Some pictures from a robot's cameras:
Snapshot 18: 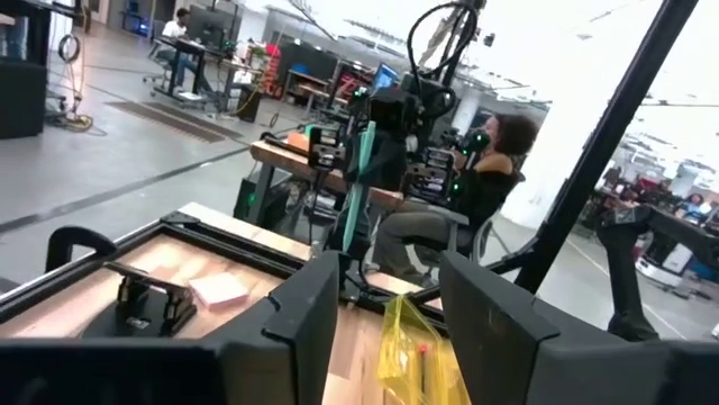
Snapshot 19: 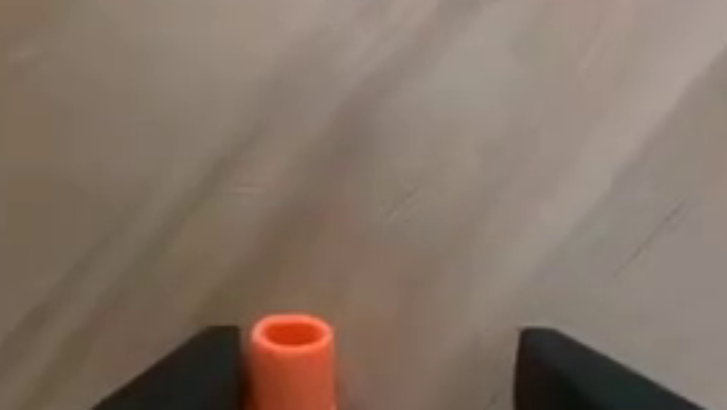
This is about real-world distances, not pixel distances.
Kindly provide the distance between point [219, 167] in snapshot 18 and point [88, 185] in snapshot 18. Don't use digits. one hundred thirty-six centimetres
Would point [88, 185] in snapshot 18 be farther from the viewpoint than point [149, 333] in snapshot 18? yes
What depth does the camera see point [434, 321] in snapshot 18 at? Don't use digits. seventy-six centimetres
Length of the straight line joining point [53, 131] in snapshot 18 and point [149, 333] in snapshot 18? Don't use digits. three hundred eighty-two centimetres
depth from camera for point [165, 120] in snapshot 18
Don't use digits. four hundred seventy-four centimetres
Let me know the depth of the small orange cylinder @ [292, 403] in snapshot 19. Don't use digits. ten centimetres
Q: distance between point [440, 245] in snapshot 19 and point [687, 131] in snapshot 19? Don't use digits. three centimetres
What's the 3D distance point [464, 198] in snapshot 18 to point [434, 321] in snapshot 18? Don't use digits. one hundred forty-one centimetres
